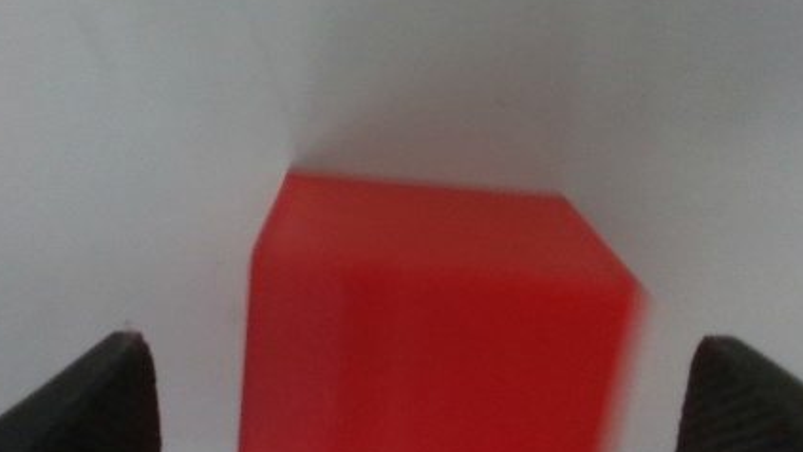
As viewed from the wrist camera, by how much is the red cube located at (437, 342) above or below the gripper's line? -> up: 12 mm
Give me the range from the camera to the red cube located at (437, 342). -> 115 mm
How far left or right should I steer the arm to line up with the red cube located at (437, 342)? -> right: 4 mm
